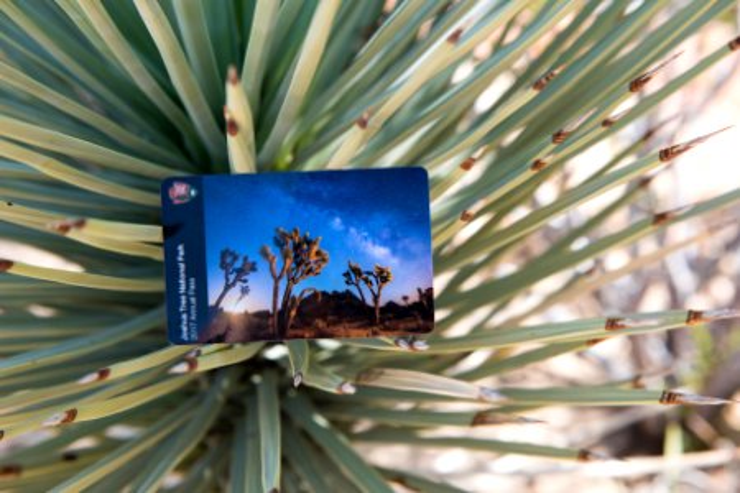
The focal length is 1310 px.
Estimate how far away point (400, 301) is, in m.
0.431
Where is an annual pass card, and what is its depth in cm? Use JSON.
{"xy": [296, 257], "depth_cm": 42.7}
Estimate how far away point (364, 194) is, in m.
0.426
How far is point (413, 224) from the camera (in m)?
0.429
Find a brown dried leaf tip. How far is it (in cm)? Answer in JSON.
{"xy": [691, 400], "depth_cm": 39.4}
